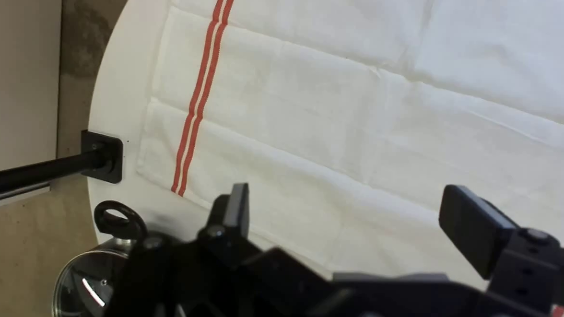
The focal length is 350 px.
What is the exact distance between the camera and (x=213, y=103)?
0.513 m

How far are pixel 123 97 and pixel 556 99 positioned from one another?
58.1cm

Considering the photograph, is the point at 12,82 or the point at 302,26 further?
the point at 12,82

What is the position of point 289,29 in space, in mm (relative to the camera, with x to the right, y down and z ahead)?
(10, -168, 456)

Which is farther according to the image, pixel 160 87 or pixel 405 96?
pixel 160 87

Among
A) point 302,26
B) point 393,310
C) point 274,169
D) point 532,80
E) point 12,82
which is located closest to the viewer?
point 393,310

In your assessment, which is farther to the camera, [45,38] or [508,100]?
[45,38]

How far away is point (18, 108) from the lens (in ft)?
4.970

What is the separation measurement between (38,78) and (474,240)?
74.40 inches

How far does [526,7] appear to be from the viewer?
374 millimetres

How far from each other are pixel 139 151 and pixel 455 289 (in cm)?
55.7

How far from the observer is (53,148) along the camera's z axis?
1.748 m

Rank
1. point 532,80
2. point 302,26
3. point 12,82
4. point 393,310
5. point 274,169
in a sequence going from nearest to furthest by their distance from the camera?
point 393,310, point 532,80, point 302,26, point 274,169, point 12,82

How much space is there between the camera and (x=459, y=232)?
0.480 ft

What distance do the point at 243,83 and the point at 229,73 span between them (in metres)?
0.025

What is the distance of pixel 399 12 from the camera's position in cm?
41.2

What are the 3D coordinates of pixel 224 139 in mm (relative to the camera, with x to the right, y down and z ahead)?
(-85, -28, 517)

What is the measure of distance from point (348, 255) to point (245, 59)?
30.5cm

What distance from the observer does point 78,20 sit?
5.163 feet

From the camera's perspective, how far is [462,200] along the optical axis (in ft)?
0.476

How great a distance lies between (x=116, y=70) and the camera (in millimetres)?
561

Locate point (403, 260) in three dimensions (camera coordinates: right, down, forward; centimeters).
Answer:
(15.8, 13.3, 46.1)

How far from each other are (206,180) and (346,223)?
21.9 centimetres
